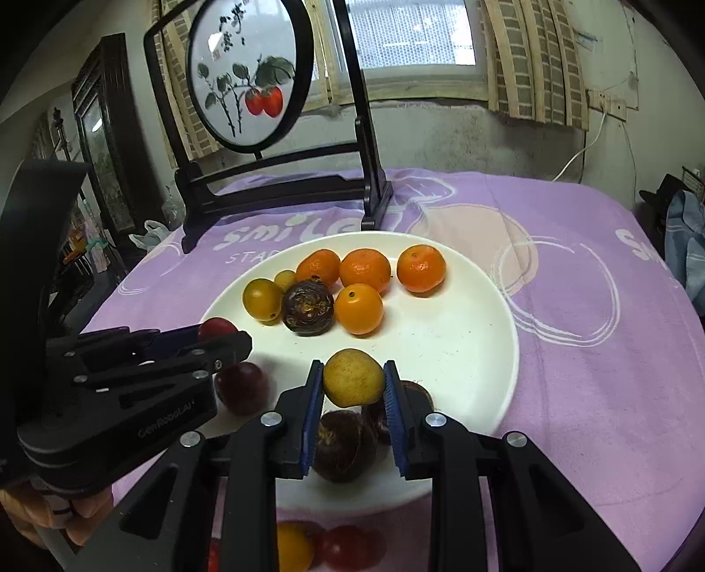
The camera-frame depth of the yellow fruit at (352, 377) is 4.0 in.
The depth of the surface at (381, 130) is 32.3 in.
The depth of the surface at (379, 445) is 5.3 in.
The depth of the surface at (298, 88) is 9.1 in.
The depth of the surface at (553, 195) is 12.4 in.
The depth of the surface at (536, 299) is 8.0 in.
